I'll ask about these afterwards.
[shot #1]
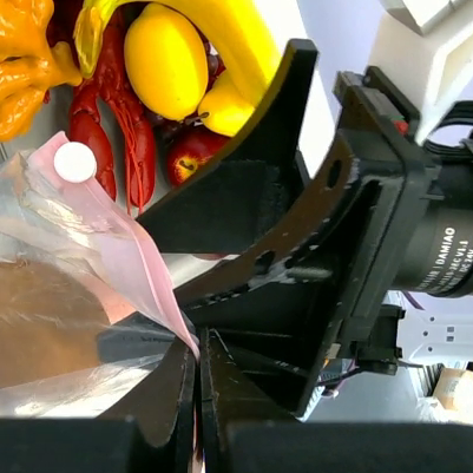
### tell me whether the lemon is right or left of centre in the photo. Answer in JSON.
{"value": "left"}

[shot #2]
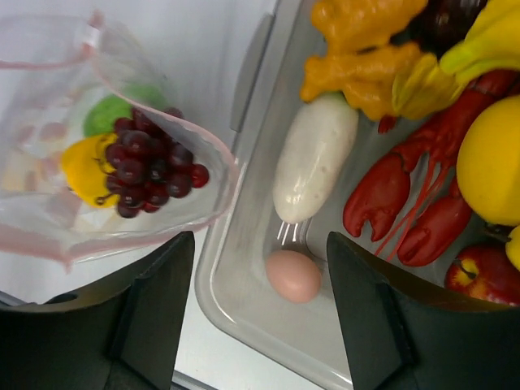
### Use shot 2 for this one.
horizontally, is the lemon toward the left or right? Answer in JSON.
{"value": "right"}

